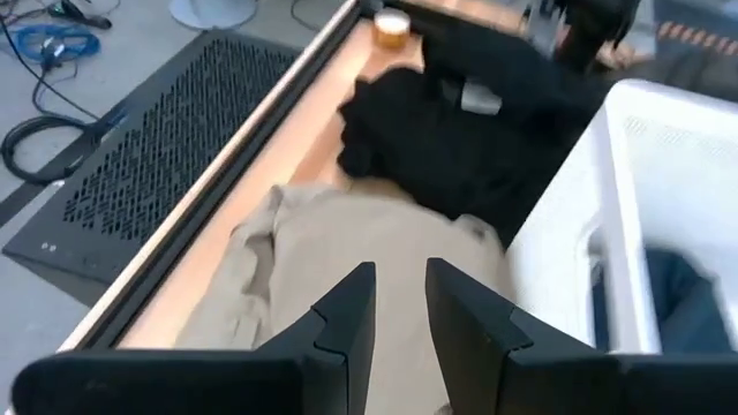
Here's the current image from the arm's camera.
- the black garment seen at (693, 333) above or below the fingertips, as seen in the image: Below
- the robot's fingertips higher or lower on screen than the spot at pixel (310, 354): Higher
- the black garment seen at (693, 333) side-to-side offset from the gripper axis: 10 inches to the right
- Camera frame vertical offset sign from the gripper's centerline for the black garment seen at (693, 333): Down
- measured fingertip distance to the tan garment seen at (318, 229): 10 inches
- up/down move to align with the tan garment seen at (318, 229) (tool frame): 3 inches down
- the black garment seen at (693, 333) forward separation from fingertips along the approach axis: 6 inches
